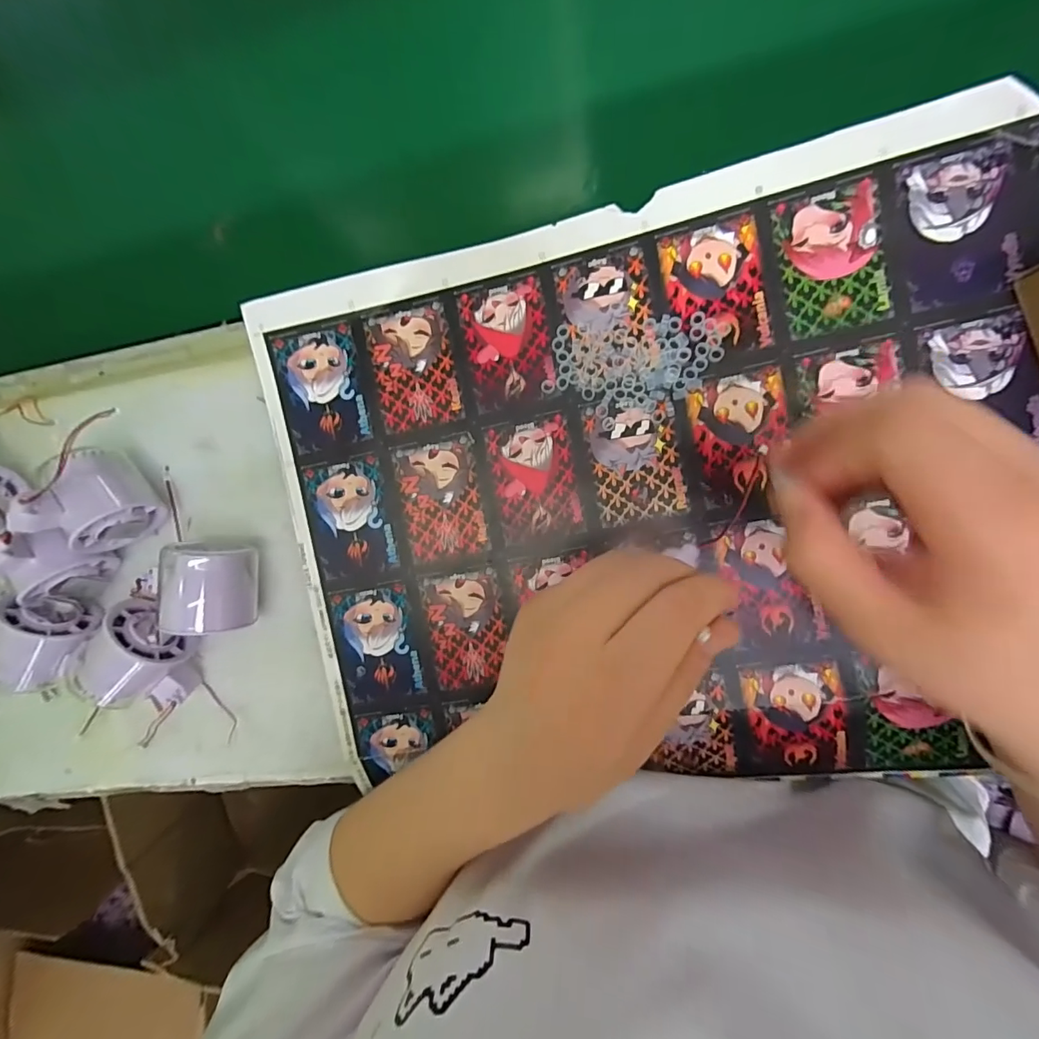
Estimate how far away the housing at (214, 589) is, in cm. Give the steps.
Edges: (157, 590), (258, 590)
Actual span ≈ 7.1 cm
Apparent span = 258 − 157 = 101 px
Focal length ≈ 490 px
Distance = focal length × actual span ÷ apparent span = 490 × 7.1 ÷ 101 = 34.4 cm
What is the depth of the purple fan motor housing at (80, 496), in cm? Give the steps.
Edges: (7, 513), (167, 513)
Actual span ≈ 11.1 cm
Apparent span = 167 − 7 = 160 px
Distance = focal length × actual span ÷ apparent span = 490 × 11.1 ÷ 160 = 34.0 cm
